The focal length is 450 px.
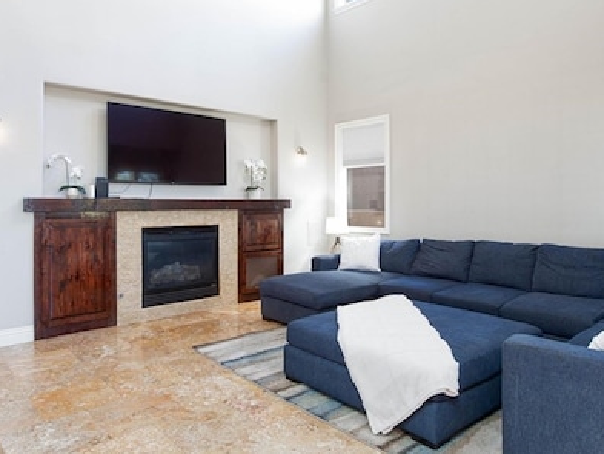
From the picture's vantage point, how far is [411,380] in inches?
94.1

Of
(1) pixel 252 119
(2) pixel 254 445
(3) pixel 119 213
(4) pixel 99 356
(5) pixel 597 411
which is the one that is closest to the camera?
(5) pixel 597 411

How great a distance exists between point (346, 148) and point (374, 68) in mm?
1197

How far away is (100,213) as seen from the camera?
461 centimetres

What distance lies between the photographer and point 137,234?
489 centimetres

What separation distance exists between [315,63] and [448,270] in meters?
3.67

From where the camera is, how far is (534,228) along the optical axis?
457cm

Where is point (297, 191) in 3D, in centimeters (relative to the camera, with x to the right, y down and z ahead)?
(-6, -53, 644)

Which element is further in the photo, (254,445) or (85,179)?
(85,179)

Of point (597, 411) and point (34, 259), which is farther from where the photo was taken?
point (34, 259)

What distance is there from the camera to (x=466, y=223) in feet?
16.8

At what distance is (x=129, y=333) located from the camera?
4535mm

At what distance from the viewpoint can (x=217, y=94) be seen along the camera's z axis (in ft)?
18.3

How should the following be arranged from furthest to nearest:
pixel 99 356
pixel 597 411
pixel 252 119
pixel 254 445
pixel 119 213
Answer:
pixel 252 119 > pixel 119 213 > pixel 99 356 > pixel 254 445 > pixel 597 411

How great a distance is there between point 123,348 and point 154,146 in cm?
227

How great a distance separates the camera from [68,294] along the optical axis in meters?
4.48

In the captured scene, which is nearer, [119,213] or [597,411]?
[597,411]

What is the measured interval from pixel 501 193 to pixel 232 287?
11.1 ft

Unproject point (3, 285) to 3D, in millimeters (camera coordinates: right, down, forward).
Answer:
(-2699, 516, 4182)

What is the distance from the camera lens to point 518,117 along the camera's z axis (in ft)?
15.1

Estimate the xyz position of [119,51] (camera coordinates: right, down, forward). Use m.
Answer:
(-1.97, -1.90, 4.78)

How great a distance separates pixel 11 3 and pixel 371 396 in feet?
15.0

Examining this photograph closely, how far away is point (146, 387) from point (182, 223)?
2338 mm
